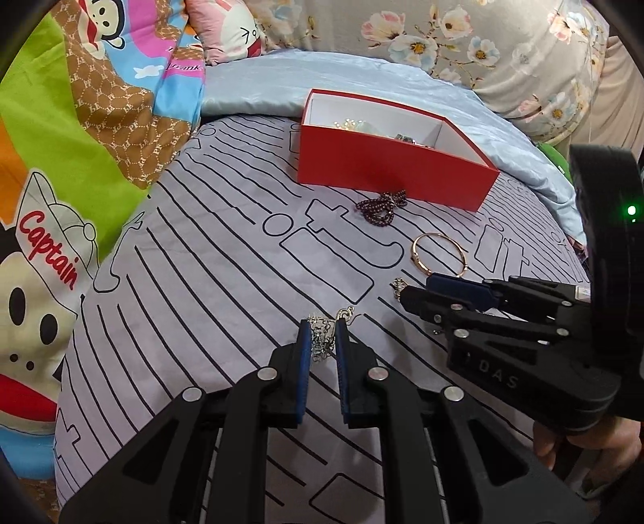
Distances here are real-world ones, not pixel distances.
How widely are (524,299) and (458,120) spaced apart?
54.6 centimetres

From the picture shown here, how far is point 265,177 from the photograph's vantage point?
9.65 inches

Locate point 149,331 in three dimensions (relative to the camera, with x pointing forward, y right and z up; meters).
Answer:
(0.132, -0.115, -0.047)

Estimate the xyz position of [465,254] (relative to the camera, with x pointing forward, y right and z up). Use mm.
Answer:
(217, 143, 7)

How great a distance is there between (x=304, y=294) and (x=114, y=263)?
16.5 centimetres

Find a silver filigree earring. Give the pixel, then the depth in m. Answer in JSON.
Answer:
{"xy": [322, 337], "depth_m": 0.122}

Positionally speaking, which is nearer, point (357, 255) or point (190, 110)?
point (357, 255)

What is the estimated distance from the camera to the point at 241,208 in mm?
212

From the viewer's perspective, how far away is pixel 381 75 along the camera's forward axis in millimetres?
677

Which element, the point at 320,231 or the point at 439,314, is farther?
the point at 320,231

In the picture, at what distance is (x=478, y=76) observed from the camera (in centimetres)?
75.5

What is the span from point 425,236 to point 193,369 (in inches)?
8.75

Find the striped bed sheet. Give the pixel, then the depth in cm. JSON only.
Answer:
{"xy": [193, 290], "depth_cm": 15.6}

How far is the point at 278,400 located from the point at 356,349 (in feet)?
0.117

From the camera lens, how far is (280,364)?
80 mm

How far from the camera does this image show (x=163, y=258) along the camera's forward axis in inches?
6.57

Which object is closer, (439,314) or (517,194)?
(439,314)

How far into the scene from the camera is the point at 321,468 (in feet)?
0.334

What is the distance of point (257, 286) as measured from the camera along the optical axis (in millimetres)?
167

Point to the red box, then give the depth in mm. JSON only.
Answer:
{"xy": [387, 177], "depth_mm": 241}
